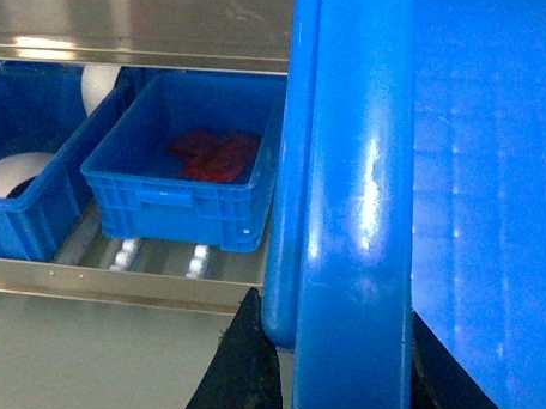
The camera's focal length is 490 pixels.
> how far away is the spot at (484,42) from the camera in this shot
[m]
It's about 0.250 m away.
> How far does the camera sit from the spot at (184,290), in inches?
It's about 34.3 in away.
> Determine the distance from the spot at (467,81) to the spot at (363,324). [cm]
About 21.5 cm.
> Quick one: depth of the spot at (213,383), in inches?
Around 2.8 in.
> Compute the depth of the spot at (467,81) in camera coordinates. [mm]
245 mm from the camera.
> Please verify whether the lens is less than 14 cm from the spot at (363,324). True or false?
True.
